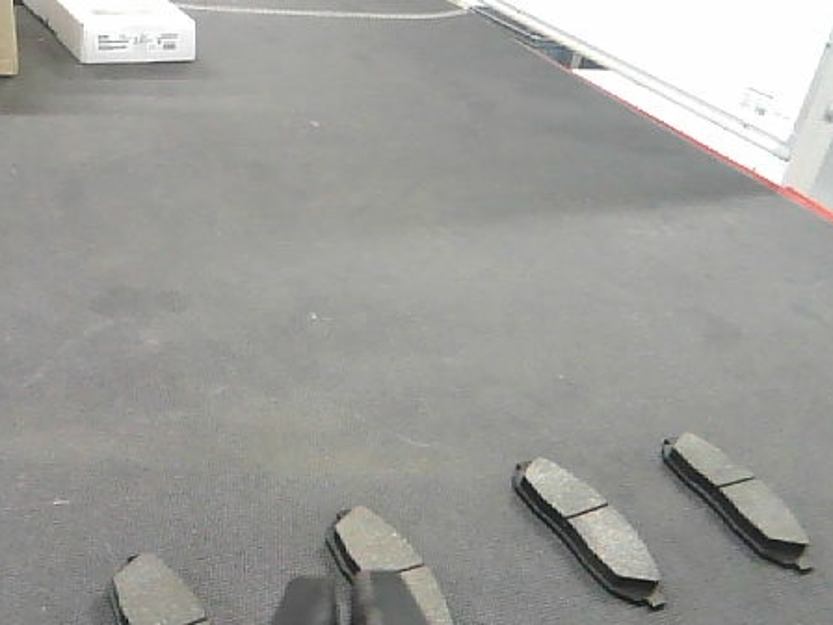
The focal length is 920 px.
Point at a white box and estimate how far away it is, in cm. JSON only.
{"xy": [153, 38], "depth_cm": 108.0}
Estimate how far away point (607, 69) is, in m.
1.30
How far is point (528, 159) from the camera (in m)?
1.00
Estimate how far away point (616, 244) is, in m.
0.84
